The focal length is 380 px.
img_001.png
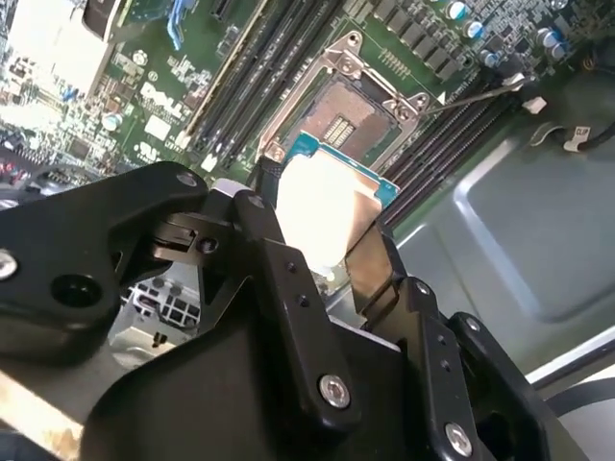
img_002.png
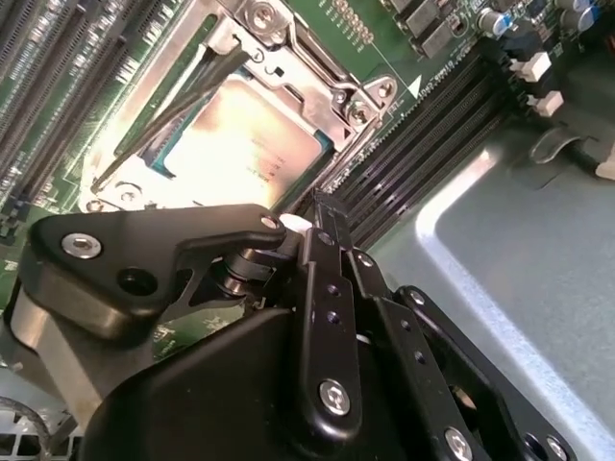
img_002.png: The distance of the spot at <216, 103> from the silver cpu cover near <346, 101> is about 4.3 cm.
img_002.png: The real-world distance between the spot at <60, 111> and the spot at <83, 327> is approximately 7.0 cm.
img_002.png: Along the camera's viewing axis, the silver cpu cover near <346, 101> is 12.7 cm out.
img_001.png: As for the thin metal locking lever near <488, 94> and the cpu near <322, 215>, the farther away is the thin metal locking lever.
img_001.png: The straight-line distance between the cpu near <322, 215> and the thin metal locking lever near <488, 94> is 14.2 cm.
